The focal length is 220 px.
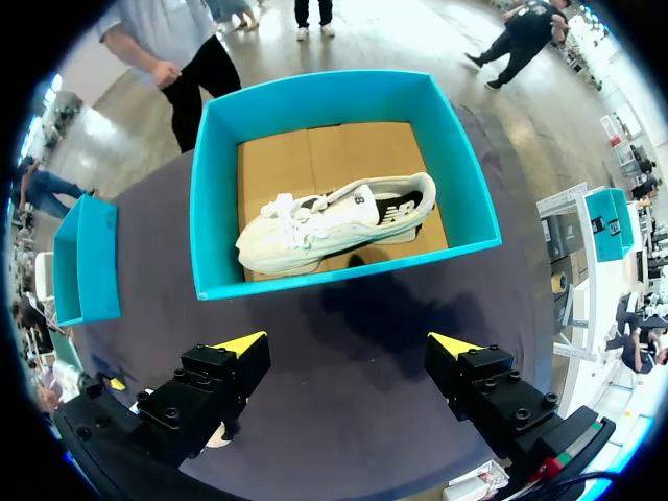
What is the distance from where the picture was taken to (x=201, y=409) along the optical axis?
0.043 m

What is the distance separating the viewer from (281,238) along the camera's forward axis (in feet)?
0.883

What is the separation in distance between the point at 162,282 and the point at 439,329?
55.0 cm

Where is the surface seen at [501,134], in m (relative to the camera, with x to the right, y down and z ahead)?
(0.406, -0.325, 0.411)

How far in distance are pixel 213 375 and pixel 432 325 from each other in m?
0.358

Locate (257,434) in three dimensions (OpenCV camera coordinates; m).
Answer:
(-0.186, 0.363, 0.309)

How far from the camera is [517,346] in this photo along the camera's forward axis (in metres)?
0.356

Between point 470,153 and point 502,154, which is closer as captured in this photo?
point 470,153

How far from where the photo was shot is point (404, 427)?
327 mm

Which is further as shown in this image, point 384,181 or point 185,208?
point 185,208

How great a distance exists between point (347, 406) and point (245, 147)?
0.522m

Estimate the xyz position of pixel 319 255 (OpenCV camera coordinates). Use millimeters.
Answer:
(-36, -2, 277)

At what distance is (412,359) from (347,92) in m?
0.467

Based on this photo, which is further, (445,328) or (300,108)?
(445,328)

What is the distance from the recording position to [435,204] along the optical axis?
367 mm

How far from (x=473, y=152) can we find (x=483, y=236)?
0.116 m

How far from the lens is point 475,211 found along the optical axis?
265 millimetres

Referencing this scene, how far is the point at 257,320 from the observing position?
336 millimetres

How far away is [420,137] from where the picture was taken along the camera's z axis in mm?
364

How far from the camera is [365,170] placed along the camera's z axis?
1.208 feet

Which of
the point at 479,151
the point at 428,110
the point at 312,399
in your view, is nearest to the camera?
the point at 428,110

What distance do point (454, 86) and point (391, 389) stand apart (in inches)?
75.02

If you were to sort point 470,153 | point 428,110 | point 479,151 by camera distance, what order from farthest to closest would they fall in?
point 479,151 > point 428,110 > point 470,153
